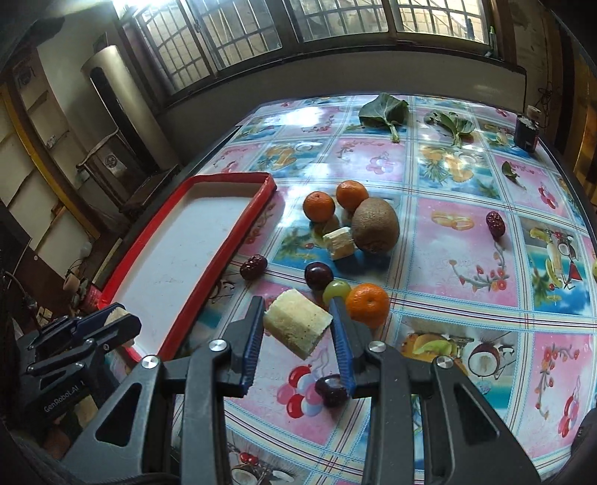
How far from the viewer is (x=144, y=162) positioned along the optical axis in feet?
4.823

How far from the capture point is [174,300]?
0.823ft

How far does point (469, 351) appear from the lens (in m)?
0.133

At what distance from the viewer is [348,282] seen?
0.688ft

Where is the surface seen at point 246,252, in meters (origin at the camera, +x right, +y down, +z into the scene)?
(-0.059, 0.007, 0.272)

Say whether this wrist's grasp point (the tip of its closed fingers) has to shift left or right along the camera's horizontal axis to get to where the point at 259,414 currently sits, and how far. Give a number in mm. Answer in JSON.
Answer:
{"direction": "left", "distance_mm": 31}

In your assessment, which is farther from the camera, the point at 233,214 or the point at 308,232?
the point at 233,214

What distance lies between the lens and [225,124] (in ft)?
4.863

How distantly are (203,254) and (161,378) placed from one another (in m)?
0.242

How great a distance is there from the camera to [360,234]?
0.663ft

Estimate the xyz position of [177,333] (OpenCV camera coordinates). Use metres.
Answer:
(-0.119, 0.088, 0.198)

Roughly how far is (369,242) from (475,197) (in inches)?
6.83

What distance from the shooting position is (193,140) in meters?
1.685

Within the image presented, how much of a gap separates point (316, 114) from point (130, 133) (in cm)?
168.0

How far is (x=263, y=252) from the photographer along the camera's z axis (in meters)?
0.265

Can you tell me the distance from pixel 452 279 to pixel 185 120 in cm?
202.1

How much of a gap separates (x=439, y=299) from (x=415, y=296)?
2.3 cm

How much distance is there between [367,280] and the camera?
0.205 m

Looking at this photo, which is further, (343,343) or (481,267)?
(481,267)

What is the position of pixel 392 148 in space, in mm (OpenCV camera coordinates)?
(156, -158, 324)

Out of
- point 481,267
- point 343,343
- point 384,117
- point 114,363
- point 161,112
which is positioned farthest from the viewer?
point 161,112

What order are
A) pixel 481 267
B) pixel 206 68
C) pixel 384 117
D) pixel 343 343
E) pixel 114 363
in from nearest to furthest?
pixel 343 343
pixel 481 267
pixel 114 363
pixel 384 117
pixel 206 68

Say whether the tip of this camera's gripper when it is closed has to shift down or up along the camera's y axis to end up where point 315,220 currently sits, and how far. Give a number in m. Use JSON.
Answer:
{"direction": "up", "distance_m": 0.066}

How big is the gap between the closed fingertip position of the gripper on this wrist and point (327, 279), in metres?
0.075

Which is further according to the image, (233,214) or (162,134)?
(162,134)

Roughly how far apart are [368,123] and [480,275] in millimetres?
364

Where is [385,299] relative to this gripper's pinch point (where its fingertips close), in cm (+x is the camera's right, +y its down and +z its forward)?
(6.7, 0.4, 3.3)
